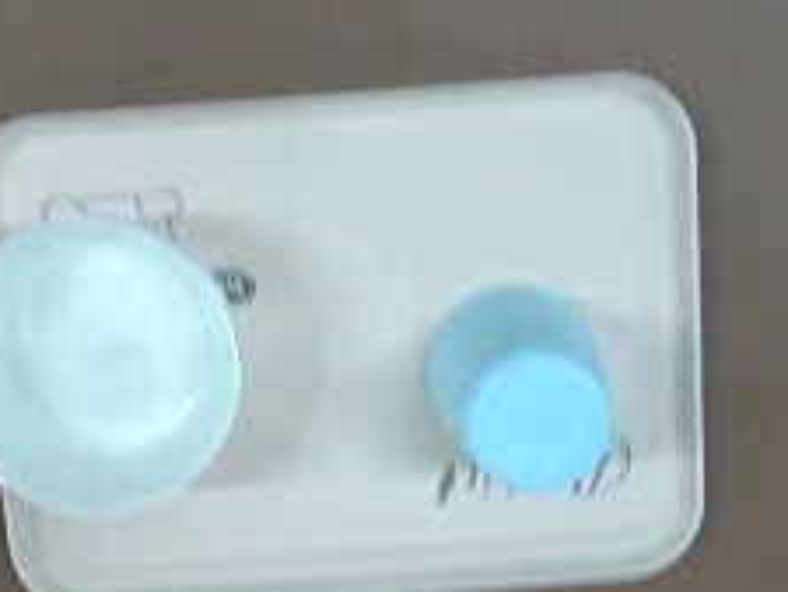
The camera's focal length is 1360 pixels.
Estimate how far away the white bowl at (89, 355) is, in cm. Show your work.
Real size ≈ 11.8 cm
Edge pixels: (68, 221), (107, 513)
Apparent size = sqrt((107 - 68)^2 + (513 - 221)^2) = 295 px
Distance from the camera = focal length * real size / apparent size = 1360 * 11.8 / 295 = 54.4 cm
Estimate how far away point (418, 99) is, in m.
0.563
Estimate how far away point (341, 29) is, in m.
0.559
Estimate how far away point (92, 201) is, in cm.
57.1
